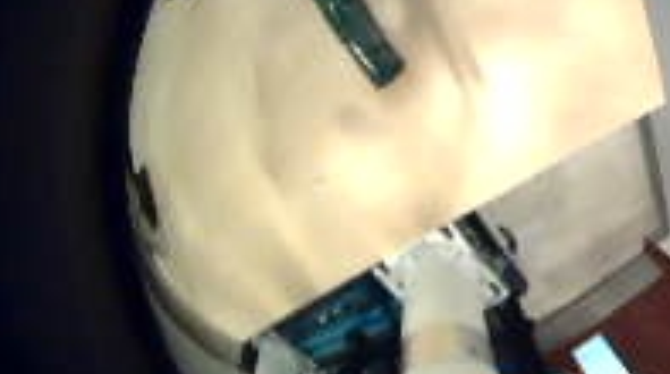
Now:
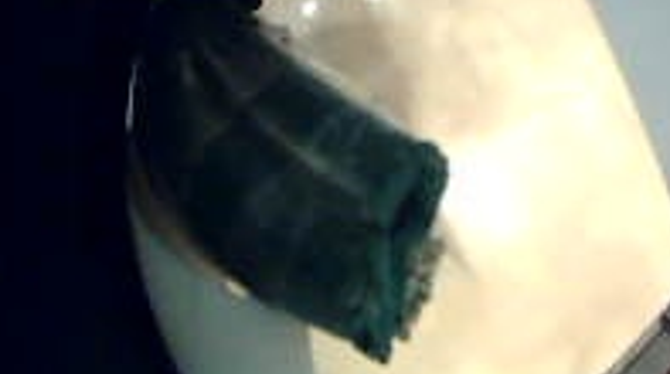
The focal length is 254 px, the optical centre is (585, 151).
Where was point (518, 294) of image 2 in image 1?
[514, 38]
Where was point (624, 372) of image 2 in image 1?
[600, 285]
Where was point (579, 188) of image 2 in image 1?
out of view
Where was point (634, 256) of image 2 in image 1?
[606, 54]
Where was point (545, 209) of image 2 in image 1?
out of view
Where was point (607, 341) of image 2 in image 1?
[574, 121]
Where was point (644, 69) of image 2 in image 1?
out of view
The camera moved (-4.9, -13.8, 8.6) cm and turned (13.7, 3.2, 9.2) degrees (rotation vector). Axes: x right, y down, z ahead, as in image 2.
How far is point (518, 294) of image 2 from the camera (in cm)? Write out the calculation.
In image 1: (514, 38)
Lens distortion: too large to triangulate
Depth: about 15.9 cm
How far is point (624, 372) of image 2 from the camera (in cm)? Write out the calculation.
In image 1: (600, 285)
Lens distortion: too large to triangulate
Depth: about 118.2 cm
